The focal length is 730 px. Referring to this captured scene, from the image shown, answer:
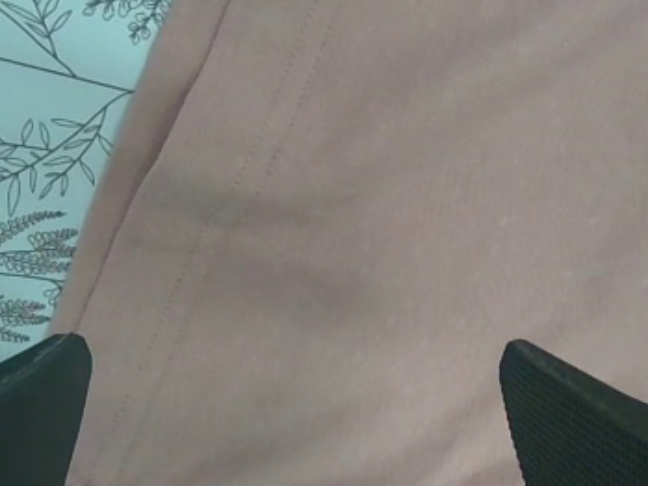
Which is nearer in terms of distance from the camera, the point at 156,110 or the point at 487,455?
the point at 156,110

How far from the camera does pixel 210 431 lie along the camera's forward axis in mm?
202

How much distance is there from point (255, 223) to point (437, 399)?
75mm

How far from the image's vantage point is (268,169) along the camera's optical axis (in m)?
0.193

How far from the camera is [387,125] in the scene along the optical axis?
7.79 inches

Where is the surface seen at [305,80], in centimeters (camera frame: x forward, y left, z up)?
(19.2, 0.5, 4.2)

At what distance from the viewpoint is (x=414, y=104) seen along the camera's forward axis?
0.198 metres

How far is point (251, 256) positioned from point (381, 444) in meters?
0.068

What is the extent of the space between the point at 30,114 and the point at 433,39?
0.348 feet

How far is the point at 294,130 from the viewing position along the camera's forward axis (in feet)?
0.634

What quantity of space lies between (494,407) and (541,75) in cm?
9.6

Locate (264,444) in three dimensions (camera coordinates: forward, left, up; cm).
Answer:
(20.6, 1.7, -5.8)

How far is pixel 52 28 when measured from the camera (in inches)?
7.05

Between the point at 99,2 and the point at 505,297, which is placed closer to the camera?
the point at 99,2

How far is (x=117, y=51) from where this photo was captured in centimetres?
18.3

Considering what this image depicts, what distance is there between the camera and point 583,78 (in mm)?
206

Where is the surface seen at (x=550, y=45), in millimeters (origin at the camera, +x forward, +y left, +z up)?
(203, -62, 54)

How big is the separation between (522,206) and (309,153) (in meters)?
0.063

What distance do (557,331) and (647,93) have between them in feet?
0.237

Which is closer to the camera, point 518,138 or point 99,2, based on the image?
point 99,2

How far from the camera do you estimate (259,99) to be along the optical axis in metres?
0.190
